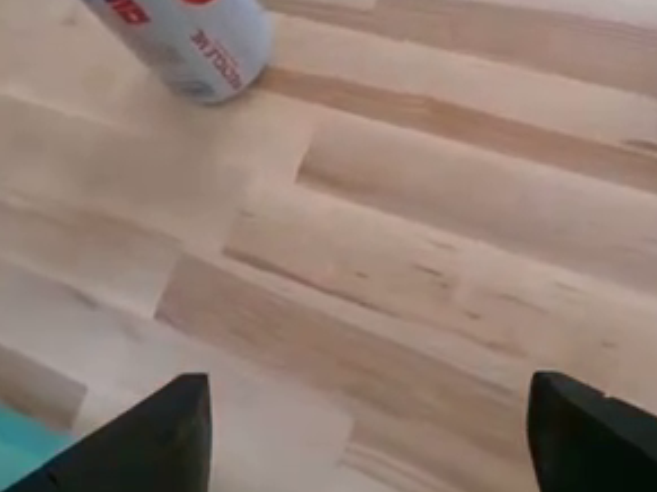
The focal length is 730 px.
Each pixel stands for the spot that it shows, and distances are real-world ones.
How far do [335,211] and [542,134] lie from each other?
4.10 inches

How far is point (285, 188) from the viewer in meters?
0.373

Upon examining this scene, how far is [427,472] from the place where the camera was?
31.8cm

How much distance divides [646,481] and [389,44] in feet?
1.083

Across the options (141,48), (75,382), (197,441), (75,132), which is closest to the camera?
(197,441)

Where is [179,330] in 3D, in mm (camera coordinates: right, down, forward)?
(-75, 43, 367)

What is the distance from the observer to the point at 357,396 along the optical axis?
0.335 metres

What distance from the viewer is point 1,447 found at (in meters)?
0.376

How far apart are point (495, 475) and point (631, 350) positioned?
3.06 inches

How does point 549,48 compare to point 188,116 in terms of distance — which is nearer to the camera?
point 549,48

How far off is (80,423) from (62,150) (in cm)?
15.6

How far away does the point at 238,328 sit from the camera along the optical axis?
36.0 cm

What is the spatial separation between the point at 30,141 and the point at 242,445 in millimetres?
221

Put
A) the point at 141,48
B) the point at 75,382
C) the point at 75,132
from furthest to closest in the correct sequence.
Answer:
1. the point at 75,132
2. the point at 75,382
3. the point at 141,48

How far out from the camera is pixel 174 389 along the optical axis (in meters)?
0.099

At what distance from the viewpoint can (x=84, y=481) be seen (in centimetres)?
7.0

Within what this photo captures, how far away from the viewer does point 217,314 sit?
364 mm

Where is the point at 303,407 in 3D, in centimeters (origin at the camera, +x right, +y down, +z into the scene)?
(-1.2, 7.6, 34.0)

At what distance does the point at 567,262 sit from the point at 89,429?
0.247m

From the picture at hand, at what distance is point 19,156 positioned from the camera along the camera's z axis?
16.69 inches

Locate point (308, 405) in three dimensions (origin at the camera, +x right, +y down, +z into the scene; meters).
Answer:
(-0.010, 0.075, 0.340)

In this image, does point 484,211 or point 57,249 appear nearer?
point 484,211

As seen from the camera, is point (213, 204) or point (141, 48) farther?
point (213, 204)
